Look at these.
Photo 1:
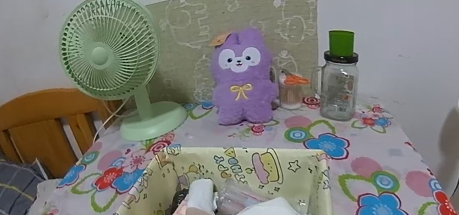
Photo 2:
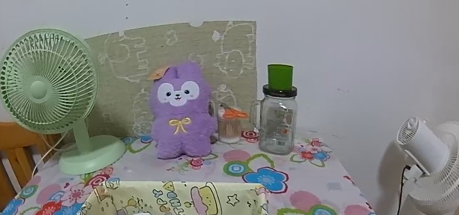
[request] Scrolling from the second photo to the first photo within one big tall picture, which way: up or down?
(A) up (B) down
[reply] B
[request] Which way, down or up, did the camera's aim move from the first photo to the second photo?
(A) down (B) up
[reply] B
